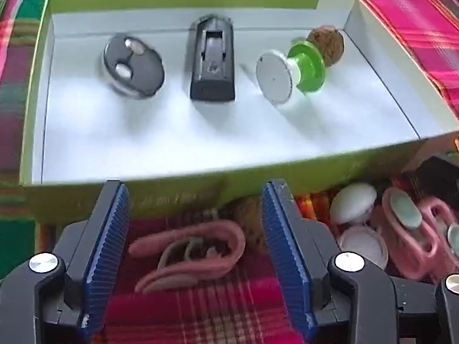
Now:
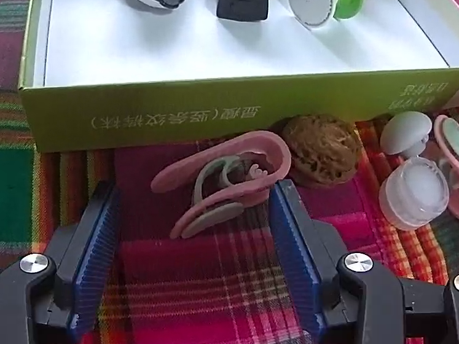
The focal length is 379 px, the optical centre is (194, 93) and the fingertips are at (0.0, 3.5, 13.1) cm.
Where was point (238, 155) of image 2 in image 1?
[199, 236]
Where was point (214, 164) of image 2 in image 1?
[179, 243]
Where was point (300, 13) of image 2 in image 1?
[266, 91]
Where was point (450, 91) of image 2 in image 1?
[403, 160]
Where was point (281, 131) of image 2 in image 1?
[237, 213]
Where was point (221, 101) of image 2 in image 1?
[187, 188]
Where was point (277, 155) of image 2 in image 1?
[233, 239]
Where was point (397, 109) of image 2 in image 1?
[350, 180]
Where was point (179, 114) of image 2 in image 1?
[151, 198]
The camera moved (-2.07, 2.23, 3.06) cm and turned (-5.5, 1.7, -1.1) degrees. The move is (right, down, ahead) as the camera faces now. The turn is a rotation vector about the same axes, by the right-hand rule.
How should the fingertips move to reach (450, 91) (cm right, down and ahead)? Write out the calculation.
In image 1: (403, 160)
Lens distortion: too large to triangulate
Depth ≈ 16.3 cm
Right of the camera ≈ 13.1 cm
Down from the camera ≈ -0.1 cm
Offset = (right, down, depth) - fingertips = (13.1, -0.1, 16.3) - (0.0, 3.5, 13.1) = (13.1, -3.6, 3.2) cm
Is that point where the fingertips would close? no
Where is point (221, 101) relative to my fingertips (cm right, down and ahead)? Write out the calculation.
In image 1: (187, 188)
Lens distortion: small
Without the rotation = (187, 188) rotated by (5.5, -1.7, 1.1) degrees = (175, 150)
Disparity in y = 150 - 101 = 49 px
Pixels from centre = 150 - 93 = 57 px
Depth = (focal length × move down - pixels from centre × move ahead) / disparity = (379 × 2.23 - 57 × 3.06) / 49 = (845.17 - 174.42) / 49 = 670.75 / 49 = 13.7 cm
Right of the camera = (x - centre x) × depth / focal length = (221 - 194) × 13.7 / 379 = 1.0 cm
Down from the camera = (y - centre y) × depth / focal length = (101 - 93) × 13.7 / 379 = 0.3 cm
Offset = (right, down, depth) - fingertips = (1.0, 0.3, 13.7) - (0.0, 3.5, 13.1) = (1.0, -3.2, 0.6) cm
Is that point where the fingertips would close? no
